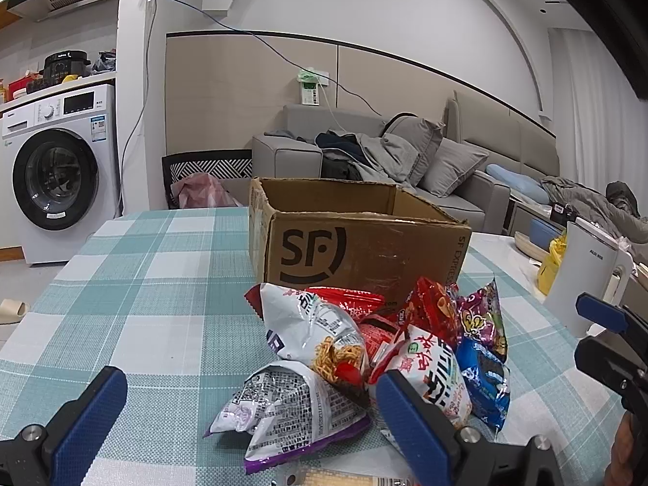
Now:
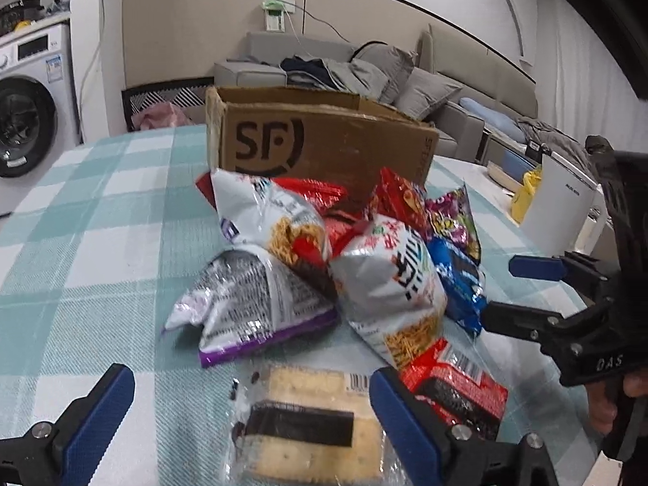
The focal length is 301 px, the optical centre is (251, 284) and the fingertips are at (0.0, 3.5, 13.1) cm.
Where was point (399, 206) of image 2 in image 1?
[433, 313]
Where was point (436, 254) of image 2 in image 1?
[464, 358]
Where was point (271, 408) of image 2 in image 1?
out of view
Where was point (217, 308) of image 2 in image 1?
[263, 424]
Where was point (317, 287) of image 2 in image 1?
[353, 397]
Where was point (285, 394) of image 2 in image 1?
out of view
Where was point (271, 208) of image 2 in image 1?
[316, 327]
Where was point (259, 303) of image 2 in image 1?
[302, 419]
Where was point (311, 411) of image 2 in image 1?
out of view
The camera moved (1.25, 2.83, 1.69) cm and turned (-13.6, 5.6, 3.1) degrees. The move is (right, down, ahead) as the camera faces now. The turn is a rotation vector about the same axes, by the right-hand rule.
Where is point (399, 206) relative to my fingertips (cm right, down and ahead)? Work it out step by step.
Same point in image 1: (433, 313)
Lens distortion: too large to triangulate
Estimated depth ≈ 23.5 cm
Right of the camera ≈ 13.0 cm
Down from the camera ≈ -6.9 cm
From the fingertips = (right, down, depth) - fingertips = (13.0, -6.9, 23.5) - (0.0, 3.5, 13.1) = (13.0, -10.4, 10.4) cm
Between the fingers? no
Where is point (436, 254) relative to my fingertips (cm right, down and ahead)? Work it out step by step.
Same point in image 1: (464, 358)
Lens distortion: too large to triangulate
Estimated depth ≈ 22.0 cm
Right of the camera ≈ 15.7 cm
Down from the camera ≈ -2.5 cm
From the fingertips = (right, down, depth) - fingertips = (15.7, -2.5, 22.0) - (0.0, 3.5, 13.1) = (15.7, -6.0, 8.9) cm
Between the fingers? no
